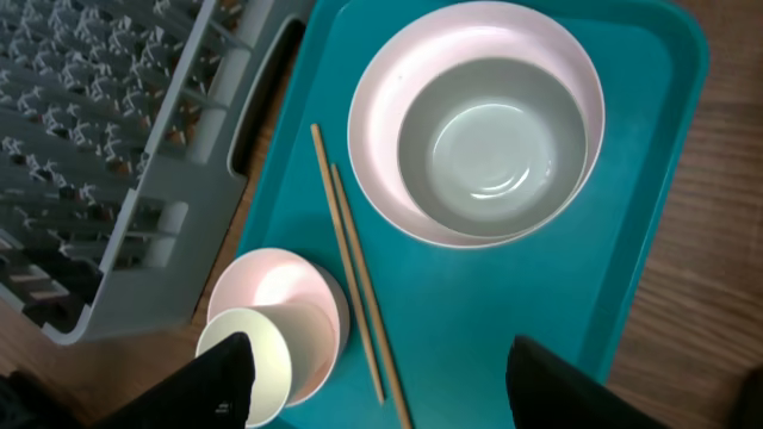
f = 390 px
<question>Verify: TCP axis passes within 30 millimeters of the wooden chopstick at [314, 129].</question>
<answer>no</answer>
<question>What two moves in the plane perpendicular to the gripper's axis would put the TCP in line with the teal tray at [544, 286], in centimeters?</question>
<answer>right 12.0; down 9.4</answer>
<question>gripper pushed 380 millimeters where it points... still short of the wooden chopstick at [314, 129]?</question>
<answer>no</answer>
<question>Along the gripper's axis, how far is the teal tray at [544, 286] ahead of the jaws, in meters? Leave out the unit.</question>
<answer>0.162</answer>
